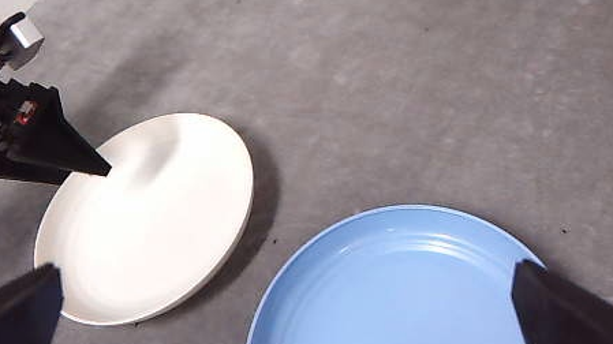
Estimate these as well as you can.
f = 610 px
Need to know: does aligning with the white plate at (137, 238) require a leftward move of the jaws?
a. Yes
b. No
a
if the hand moves 50 cm straight ahead, does it still fall short of the white plate at (137, 238)
a. Yes
b. No
b
